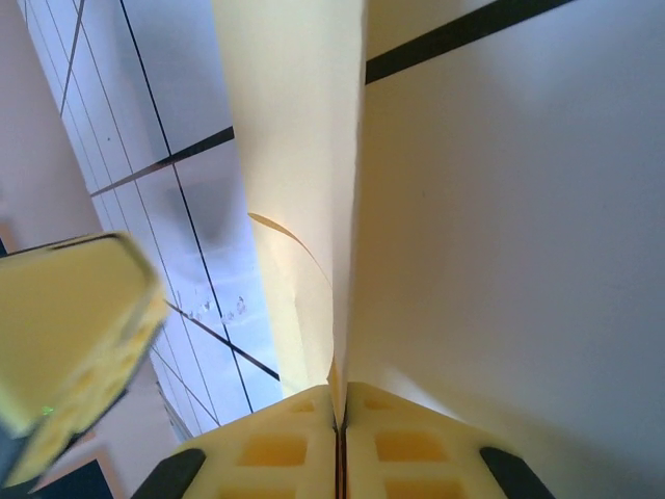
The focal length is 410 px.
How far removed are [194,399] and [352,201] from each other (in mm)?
358

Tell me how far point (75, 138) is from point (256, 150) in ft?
1.459

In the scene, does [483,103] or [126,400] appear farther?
[126,400]

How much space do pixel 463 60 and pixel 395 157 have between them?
0.073ft

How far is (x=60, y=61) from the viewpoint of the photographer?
36.5 cm

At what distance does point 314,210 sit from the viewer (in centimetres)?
10.9

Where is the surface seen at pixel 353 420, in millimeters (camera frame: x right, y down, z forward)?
(4, 29, 72)

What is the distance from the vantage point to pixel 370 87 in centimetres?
7.9

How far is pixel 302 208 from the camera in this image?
0.114 metres

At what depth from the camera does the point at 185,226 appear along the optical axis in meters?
0.215

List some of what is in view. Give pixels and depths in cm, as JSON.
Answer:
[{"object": "sheet", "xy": [301, 156], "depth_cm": 10.6}]

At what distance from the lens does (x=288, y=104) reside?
0.103 meters

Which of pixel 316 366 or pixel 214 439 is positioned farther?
pixel 316 366

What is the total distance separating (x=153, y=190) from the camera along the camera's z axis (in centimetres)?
24.6

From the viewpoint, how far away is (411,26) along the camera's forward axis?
67 millimetres

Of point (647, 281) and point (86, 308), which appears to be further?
point (86, 308)

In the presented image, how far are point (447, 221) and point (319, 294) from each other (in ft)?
0.184

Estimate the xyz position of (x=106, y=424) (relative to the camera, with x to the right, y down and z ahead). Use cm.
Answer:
(-32.9, 24.8, 59.2)
